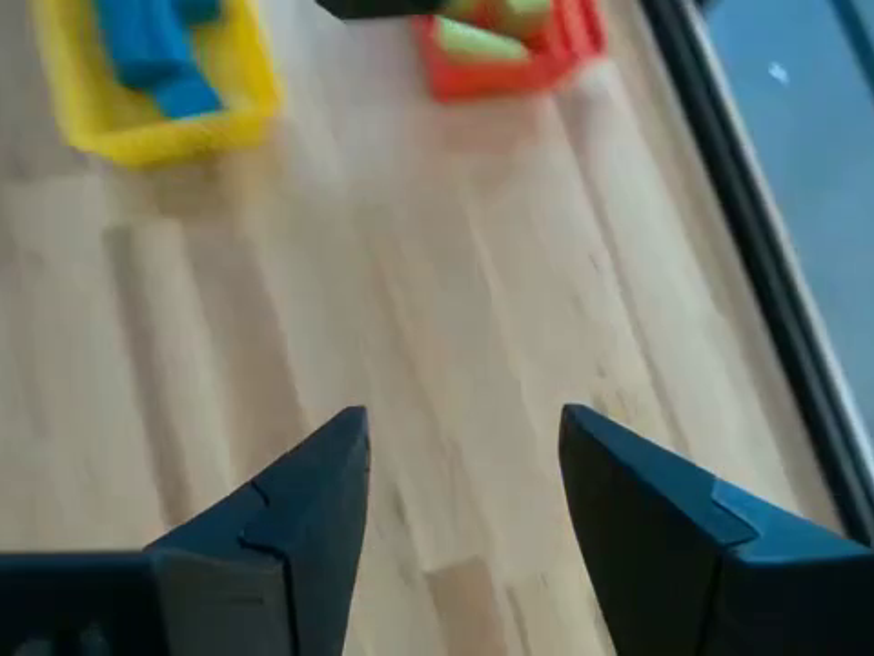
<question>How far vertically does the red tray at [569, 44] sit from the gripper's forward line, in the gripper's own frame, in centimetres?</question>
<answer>up: 9.5 cm</answer>
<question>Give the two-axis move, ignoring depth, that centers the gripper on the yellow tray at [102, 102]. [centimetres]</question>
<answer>left: 20.2 cm, up: 5.9 cm</answer>
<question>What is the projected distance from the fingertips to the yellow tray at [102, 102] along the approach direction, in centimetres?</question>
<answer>~28.5 cm</answer>
